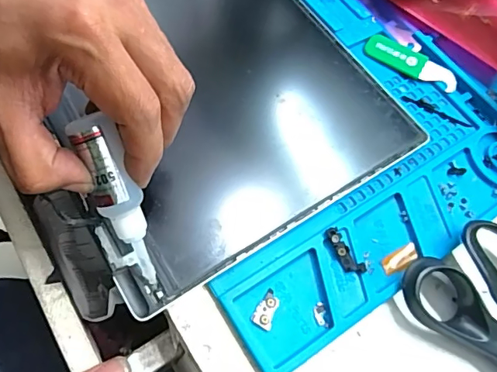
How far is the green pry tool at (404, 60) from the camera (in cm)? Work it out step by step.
Opposite edges: (366, 41), (456, 87)
True size parallel to the image plane: about 7.7 cm
Size in pixels = sqrt((456 - 366)^2 + (87 - 41)^2) = 101 px
Focal length: about 480 px
Distance from the camera = focal length * true size / size in pixels = 480 * 7.7 / 101 = 36.6 cm
